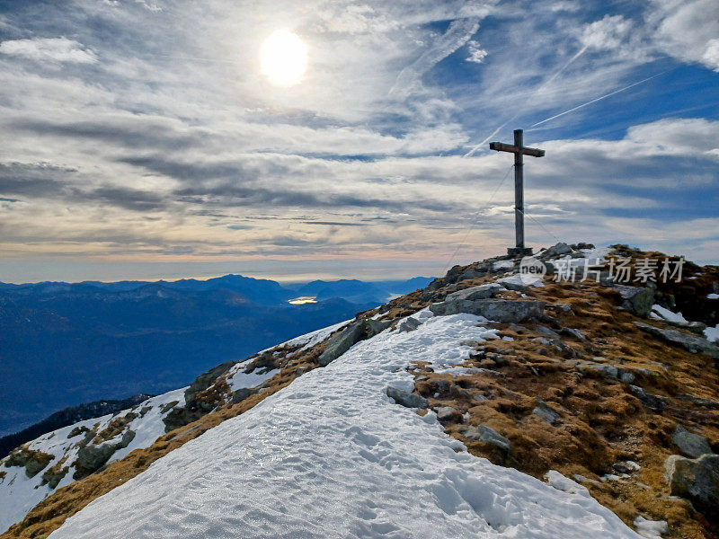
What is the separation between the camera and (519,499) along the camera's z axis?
9.12m

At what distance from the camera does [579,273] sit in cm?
3012

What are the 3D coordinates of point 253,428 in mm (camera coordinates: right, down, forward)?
(-3254, 4887, 11078)

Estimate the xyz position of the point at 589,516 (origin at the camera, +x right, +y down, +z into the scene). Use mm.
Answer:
(5628, 6047, 8812)

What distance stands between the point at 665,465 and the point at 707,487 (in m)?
1.11

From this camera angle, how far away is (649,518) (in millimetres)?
8891

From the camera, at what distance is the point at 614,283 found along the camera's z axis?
27.5 m

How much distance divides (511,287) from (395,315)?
9.26 m

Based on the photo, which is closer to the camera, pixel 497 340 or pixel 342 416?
pixel 342 416

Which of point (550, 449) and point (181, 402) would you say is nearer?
point (550, 449)

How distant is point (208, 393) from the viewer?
42750mm

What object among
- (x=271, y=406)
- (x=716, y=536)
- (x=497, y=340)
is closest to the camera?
(x=716, y=536)

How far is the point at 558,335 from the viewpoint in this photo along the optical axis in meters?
20.1

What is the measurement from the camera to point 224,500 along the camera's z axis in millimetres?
6754

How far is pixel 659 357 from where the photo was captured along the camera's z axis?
18.8 m

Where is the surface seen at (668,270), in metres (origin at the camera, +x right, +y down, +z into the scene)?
(25.14, 0.11, 29.28)

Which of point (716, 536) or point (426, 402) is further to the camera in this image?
point (426, 402)

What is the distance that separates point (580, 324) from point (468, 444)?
14159mm

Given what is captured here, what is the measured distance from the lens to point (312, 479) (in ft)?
26.9

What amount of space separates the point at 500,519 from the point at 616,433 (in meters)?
6.59

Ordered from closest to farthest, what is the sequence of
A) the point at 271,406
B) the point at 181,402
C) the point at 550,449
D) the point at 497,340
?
the point at 550,449 < the point at 271,406 < the point at 497,340 < the point at 181,402

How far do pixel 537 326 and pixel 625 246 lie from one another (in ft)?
67.6

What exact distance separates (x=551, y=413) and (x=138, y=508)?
12900 millimetres
